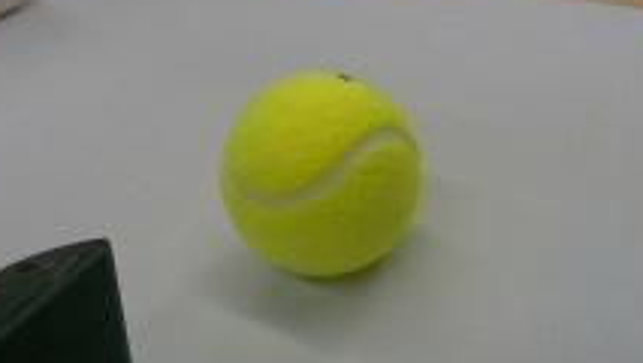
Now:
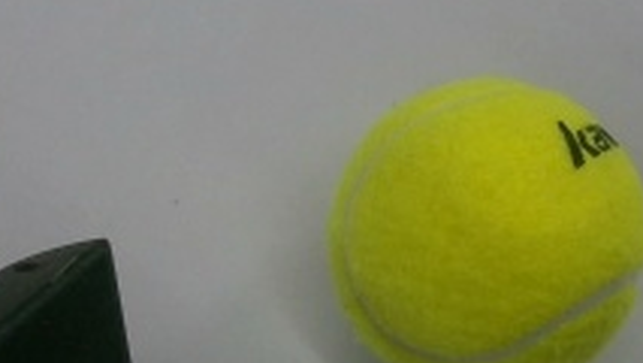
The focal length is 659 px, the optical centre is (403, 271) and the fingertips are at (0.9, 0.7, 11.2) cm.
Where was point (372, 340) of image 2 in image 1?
[256, 231]
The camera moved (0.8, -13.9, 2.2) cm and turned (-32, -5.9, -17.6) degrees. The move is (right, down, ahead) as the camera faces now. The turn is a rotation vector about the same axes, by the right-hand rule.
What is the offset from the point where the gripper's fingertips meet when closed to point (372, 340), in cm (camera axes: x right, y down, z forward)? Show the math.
Same point in image 1: (256, 231)
Lens distortion: small
Without the rotation = (256, 231) rotated by (32, 5.9, 17.6) degrees = (389, -234)
Disparity in y = -234 - 340 = -574 px
Pixels from centre = -234 - 271 = -505 px
Depth = (focal length × move down - pixels from centre × move ahead) / disparity = (659 × (-13.9) - (-505) × 2.2) / (-574) = (-9160.1 - (-1111)) / (-574) = -8049.1 / (-574) = 14.0 cm
Right of the camera = (x - centre x) × depth / focal length = (372 - 403) × 14.0 / 659 = -0.7 cm
Down from the camera = (y - centre y) × depth / focal length = (340 - 271) × 14.0 / 659 = 1.5 cm
From the fingertips = (right, down, depth) - fingertips = (-0.7, 1.5, 14.0) - (0.9, 0.7, 11.2) = (-1.6, 0.8, 2.8) cm
Would the fingertips close on that exact spot? no
